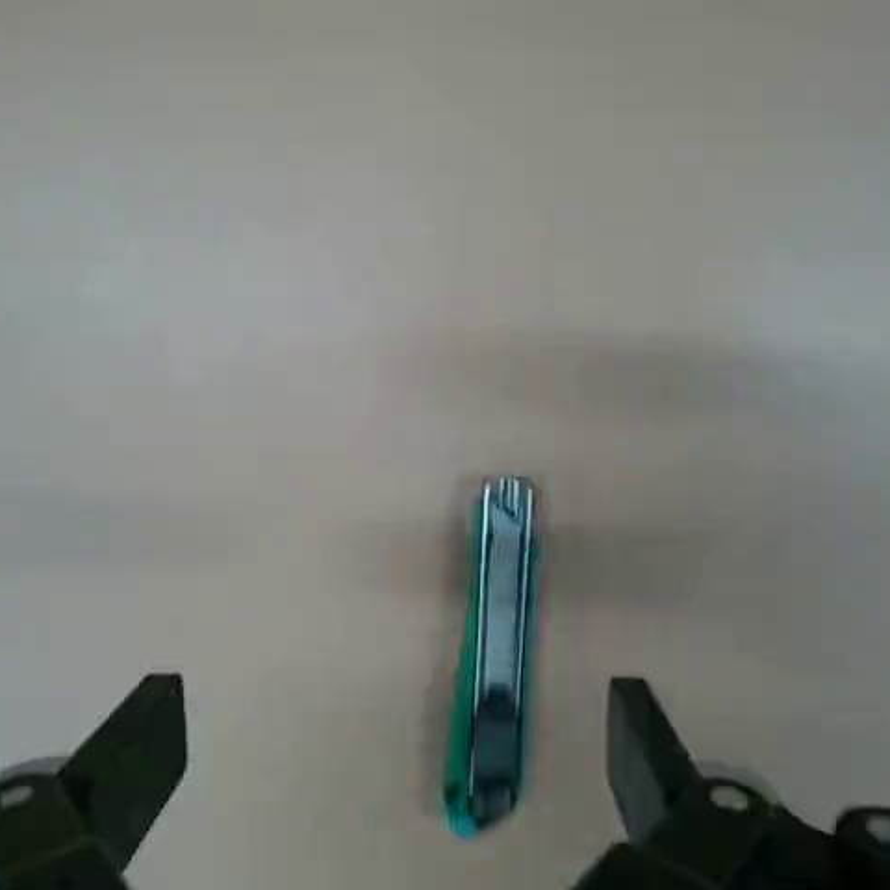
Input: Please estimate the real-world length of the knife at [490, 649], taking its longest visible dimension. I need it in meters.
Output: It's about 0.171 m long.
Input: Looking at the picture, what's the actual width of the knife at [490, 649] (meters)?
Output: 0.033 m wide.
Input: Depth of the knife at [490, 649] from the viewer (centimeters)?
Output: I'd say 32.4 cm.
